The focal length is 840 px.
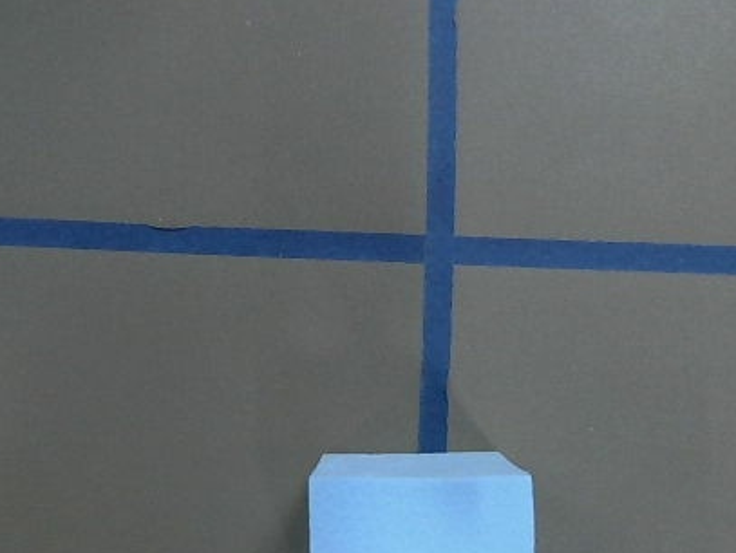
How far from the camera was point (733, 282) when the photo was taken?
28.7cm

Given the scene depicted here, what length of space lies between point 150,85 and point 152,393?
0.109m

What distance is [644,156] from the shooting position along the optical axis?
11.49 inches

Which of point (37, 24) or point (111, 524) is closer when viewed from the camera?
point (111, 524)

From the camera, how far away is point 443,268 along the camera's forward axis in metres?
0.289

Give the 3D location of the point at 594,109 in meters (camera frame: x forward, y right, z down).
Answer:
(0.294, 0.078, -0.058)

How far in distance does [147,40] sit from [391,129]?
0.093 m

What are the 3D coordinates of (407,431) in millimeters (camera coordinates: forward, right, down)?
(283, 13, 52)

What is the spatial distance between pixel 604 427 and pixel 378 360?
0.079 metres

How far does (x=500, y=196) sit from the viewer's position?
291mm

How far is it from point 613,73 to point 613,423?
0.396 feet

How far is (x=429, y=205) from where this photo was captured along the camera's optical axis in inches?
11.46

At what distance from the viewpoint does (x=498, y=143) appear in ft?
0.962

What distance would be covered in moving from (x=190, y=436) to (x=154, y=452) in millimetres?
14

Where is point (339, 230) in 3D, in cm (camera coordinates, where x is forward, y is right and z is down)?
(29.1, -1.0, -1.6)

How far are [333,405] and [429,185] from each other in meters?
0.083

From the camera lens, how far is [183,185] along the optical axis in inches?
11.54

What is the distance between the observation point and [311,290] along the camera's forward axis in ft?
0.947

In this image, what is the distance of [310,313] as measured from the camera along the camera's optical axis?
28.8cm
